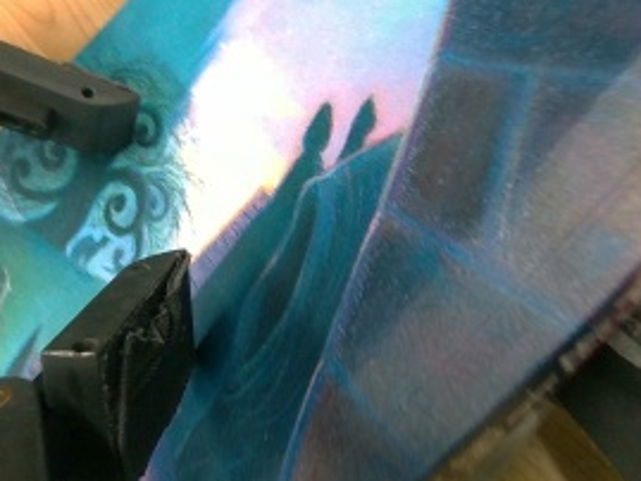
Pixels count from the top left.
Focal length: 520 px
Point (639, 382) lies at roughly 6.9 cm from the camera.
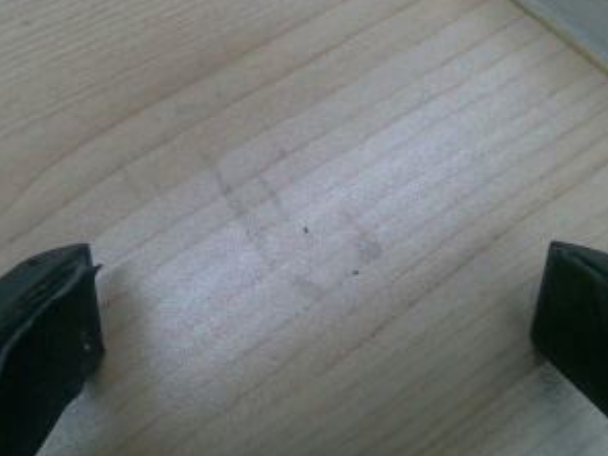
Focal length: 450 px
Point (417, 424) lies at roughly 9.3 cm from the camera.
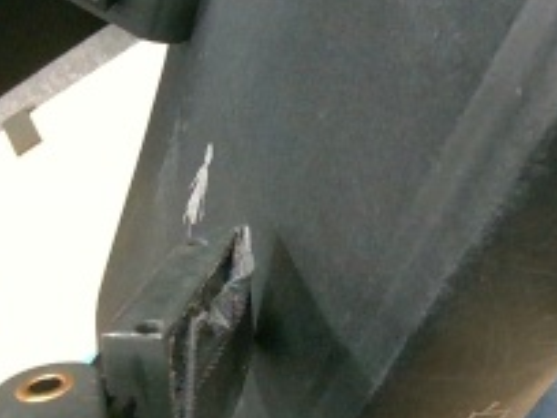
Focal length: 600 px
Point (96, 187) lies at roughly 38.7 cm from the camera.
